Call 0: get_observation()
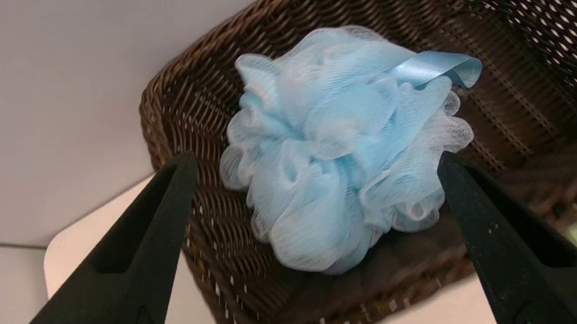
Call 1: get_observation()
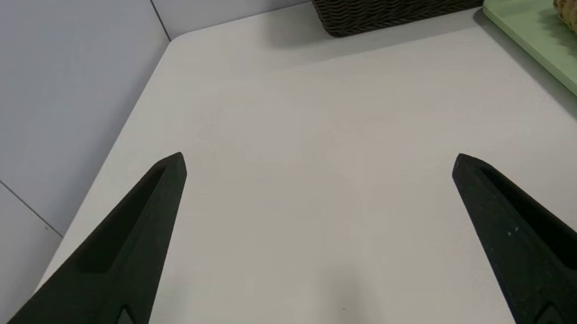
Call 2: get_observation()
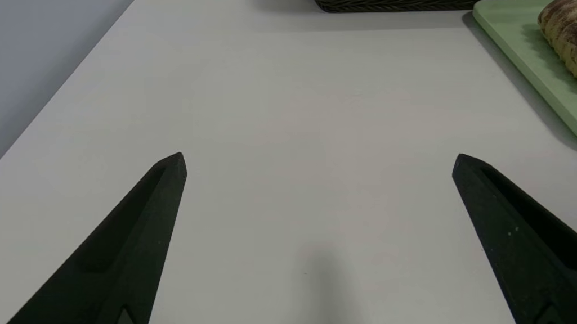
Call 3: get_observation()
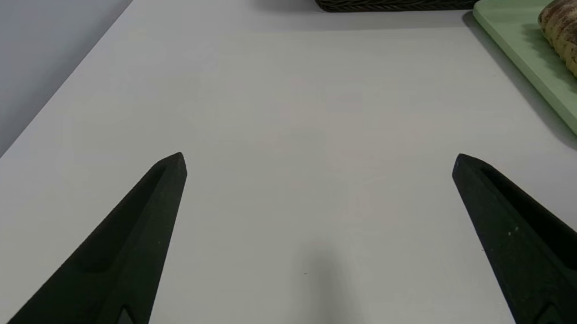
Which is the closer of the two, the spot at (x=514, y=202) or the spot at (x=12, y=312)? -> the spot at (x=514, y=202)
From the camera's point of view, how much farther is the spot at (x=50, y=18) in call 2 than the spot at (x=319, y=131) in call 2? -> 77 mm
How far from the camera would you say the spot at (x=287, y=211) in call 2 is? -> 223 mm
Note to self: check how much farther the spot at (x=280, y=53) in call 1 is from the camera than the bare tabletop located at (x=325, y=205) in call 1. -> 201 mm
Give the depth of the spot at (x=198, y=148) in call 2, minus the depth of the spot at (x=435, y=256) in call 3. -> 74 mm
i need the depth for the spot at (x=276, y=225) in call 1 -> 257 mm
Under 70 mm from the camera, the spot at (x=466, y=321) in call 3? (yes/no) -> no
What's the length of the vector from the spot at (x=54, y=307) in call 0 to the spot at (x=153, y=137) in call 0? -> 185 mm
